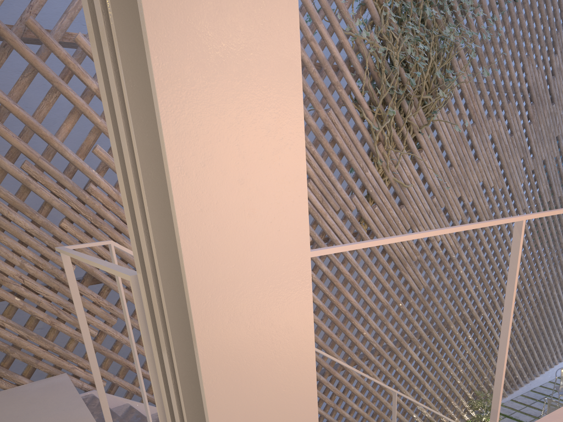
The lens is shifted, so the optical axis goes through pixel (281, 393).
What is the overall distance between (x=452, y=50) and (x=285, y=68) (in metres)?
2.75

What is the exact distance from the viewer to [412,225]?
8.97 feet

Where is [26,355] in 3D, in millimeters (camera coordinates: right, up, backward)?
(-903, 131, -1603)

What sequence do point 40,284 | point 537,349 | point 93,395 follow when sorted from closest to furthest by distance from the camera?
1. point 40,284
2. point 93,395
3. point 537,349

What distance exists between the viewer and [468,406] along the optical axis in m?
3.85

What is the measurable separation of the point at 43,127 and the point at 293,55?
1395 mm

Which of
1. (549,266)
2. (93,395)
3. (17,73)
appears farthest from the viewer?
(549,266)

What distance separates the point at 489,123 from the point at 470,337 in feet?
4.79

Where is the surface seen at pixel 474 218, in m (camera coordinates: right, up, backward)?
(1.33, 1.21, -3.13)

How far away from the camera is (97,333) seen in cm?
181

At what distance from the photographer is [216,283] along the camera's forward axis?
45 cm

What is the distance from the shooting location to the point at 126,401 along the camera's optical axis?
1.86 meters

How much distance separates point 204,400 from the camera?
0.49 m

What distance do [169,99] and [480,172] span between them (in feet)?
10.7

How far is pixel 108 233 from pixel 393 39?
185 centimetres

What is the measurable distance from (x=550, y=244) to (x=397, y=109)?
7.79 ft

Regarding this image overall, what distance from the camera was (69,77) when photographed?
1509mm

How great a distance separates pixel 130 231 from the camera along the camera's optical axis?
533 millimetres

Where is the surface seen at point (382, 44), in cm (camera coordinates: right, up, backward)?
(52, 178, -231)

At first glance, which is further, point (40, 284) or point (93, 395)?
point (93, 395)

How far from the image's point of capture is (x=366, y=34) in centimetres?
206

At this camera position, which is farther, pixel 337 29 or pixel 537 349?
pixel 537 349
